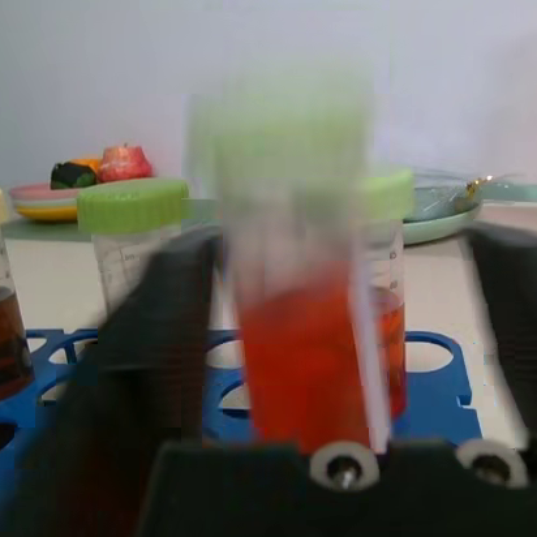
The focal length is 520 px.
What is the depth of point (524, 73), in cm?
56.1
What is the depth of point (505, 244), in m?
0.10
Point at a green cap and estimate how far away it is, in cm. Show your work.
Position in the image: (133, 206)
Endpoints: (77, 209), (184, 203)
Size in pixels = √((184 - 77)² + (209 - 203)²) = 107 px
Physical size ≈ 3.4 cm
Distance from the camera = focal length × physical size / size in pixels = 520 × 3.4 / 107 = 16.5 cm
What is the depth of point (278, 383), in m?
0.11
